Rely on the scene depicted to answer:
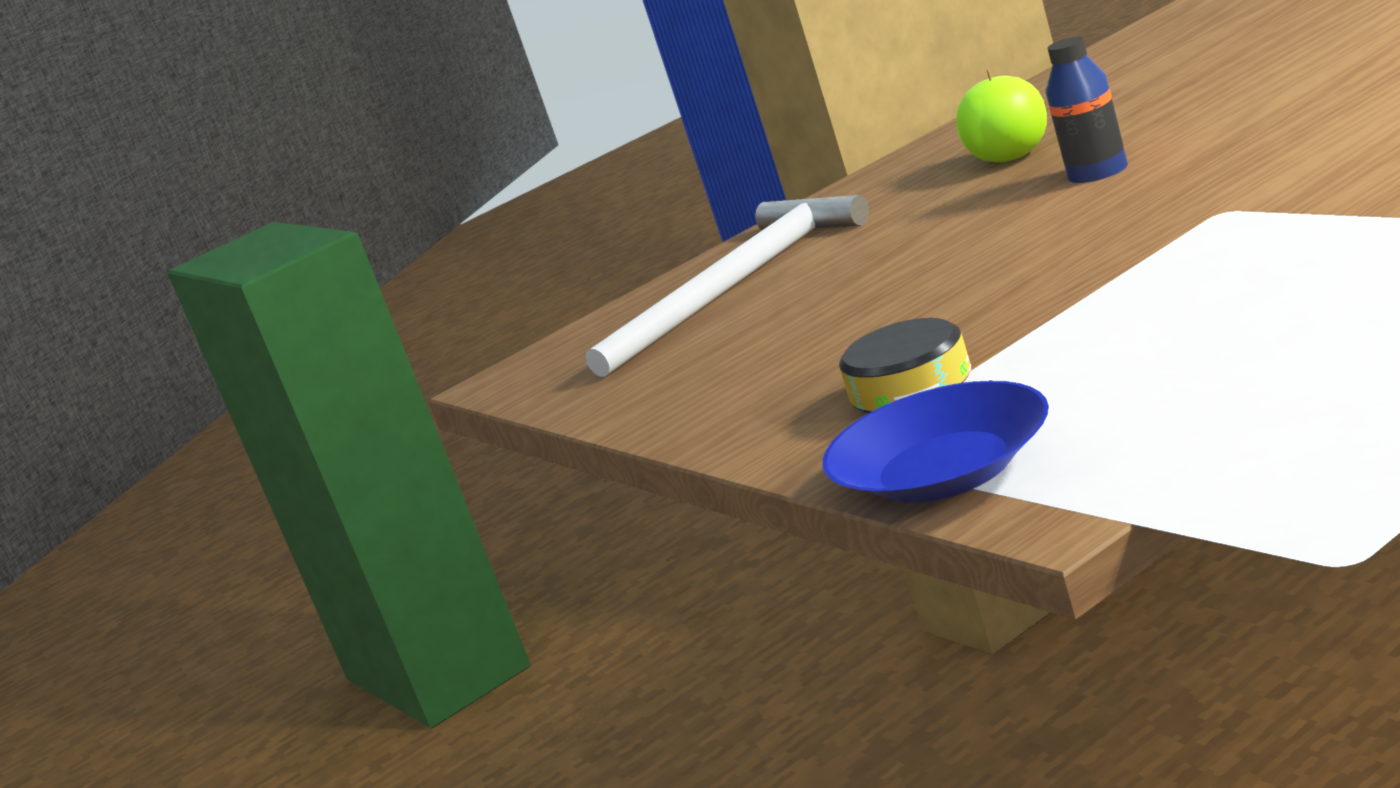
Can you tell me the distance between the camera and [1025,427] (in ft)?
3.799

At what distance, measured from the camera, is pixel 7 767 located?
10.928ft

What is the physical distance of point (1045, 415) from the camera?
113.8 cm

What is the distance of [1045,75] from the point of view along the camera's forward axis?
1951 millimetres

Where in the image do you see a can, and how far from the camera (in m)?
[903, 361], 1.258 m

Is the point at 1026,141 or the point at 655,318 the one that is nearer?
the point at 655,318

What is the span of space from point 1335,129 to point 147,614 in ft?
9.336

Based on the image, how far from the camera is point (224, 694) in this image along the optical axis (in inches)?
130.83

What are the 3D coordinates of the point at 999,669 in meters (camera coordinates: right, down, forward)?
(0.406, 0.374, 2.600)

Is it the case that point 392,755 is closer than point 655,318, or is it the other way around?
point 655,318

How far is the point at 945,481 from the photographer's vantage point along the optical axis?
1.101 meters

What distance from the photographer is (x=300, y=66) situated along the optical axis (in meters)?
5.370

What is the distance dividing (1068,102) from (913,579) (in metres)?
1.246

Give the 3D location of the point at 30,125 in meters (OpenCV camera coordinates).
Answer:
(-1.552, -0.622, 4.441)

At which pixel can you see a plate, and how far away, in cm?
(937,440), 120.4 cm

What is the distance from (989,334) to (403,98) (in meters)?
4.659

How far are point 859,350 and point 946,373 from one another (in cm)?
6.8

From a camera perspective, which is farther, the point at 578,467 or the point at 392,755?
the point at 392,755

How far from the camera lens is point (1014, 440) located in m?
1.160
